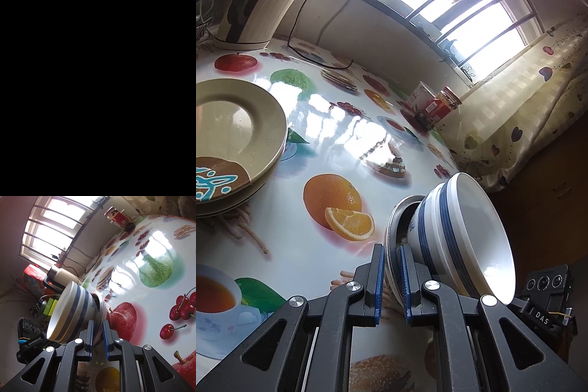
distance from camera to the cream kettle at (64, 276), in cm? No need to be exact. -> Depth: 59 centimeters.
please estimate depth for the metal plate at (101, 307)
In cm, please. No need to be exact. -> I'd say 14 centimeters.
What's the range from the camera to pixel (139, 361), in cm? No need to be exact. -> The depth is 6 centimeters.
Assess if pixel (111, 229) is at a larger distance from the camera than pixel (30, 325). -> Yes
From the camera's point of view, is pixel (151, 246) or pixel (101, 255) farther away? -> Pixel (101, 255) sits farther back.
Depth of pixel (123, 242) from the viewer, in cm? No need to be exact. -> About 33 centimeters from the camera.
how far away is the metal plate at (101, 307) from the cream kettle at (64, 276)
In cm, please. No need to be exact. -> Approximately 53 centimeters.
